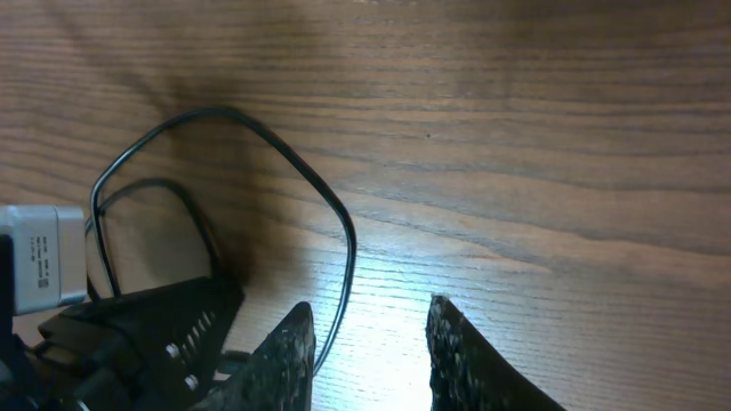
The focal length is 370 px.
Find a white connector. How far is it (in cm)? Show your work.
Location: (43, 227)
Opposite edges: (41, 205), (46, 309)
Apparent size = √((46 - 41)² + (309 - 205)²) = 104 px
Real size ≈ 4.2 cm
Depth = focal length · real size / apparent size = 370 · 4.2 / 104 = 14.9 cm
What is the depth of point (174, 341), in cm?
18.1
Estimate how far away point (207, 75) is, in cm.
23.0
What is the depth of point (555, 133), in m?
0.186
